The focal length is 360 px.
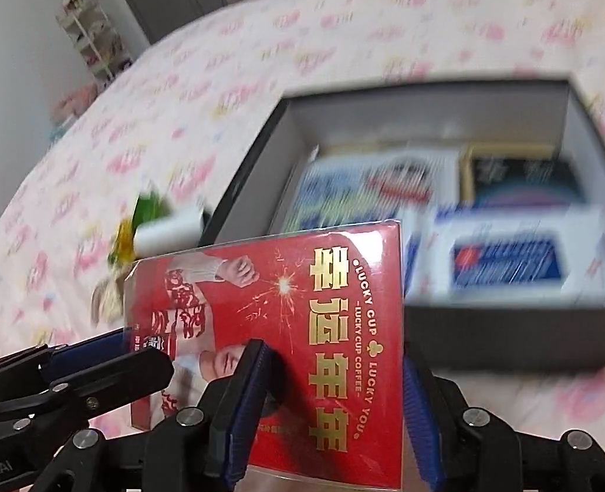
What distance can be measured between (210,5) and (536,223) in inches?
113.68

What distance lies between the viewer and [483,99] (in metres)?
0.295

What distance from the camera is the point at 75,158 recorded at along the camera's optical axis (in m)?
0.781

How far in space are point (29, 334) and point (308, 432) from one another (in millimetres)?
536

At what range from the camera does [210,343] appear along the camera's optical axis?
13.2 cm

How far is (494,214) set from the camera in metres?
0.237

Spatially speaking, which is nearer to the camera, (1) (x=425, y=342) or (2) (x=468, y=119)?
(1) (x=425, y=342)

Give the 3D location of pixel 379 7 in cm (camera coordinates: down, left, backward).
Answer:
(-57.6, -17.3, -72.2)

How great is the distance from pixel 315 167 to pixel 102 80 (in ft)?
8.632

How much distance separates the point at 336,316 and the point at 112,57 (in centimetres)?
289.1

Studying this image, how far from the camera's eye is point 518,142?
317 mm

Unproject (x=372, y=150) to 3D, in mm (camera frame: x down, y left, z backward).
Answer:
(-101, -73, -369)

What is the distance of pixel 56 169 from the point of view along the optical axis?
0.806 metres

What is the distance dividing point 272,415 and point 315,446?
0.060ft

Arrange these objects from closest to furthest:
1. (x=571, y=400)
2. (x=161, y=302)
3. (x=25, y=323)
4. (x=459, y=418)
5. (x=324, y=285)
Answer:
(x=459, y=418) < (x=324, y=285) < (x=161, y=302) < (x=571, y=400) < (x=25, y=323)

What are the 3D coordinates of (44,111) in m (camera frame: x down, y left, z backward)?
(-0.906, 1.764, -1.866)

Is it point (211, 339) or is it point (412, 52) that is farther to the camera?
point (412, 52)

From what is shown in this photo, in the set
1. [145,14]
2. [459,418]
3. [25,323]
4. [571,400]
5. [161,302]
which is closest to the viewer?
[459,418]

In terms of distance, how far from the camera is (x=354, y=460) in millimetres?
98

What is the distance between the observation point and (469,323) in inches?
6.87

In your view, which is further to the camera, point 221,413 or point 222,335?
point 222,335

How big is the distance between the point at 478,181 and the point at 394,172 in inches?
3.11

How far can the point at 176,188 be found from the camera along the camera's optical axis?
1.662 ft
